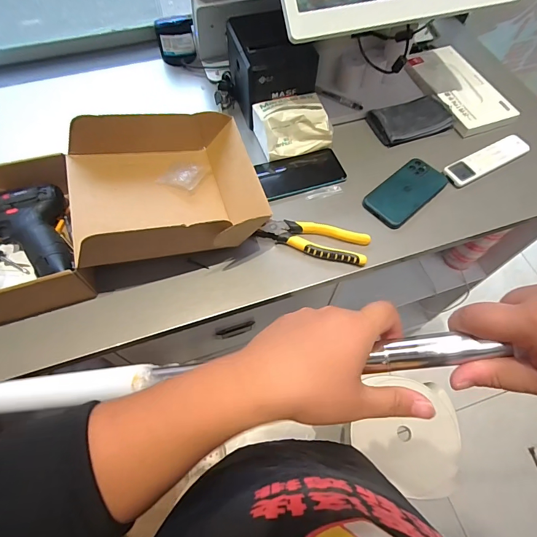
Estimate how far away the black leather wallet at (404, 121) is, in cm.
65.6
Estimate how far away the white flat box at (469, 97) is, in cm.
69.4
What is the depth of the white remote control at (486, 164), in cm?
61.7
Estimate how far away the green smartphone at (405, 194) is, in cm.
58.5
